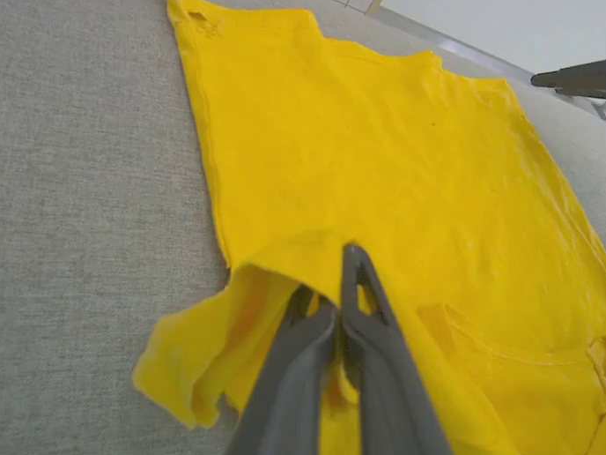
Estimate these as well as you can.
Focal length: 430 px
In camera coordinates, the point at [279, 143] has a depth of 9.5 in.
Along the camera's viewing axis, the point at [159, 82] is 9.1 in out.
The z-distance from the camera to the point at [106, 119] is 8.1 in.
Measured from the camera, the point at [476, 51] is 50.4 in away.
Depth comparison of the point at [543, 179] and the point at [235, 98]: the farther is the point at [543, 179].
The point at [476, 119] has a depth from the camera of 13.9 in.
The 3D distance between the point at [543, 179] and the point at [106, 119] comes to 13.1 in.
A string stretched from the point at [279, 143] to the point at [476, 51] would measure 50.0 in.
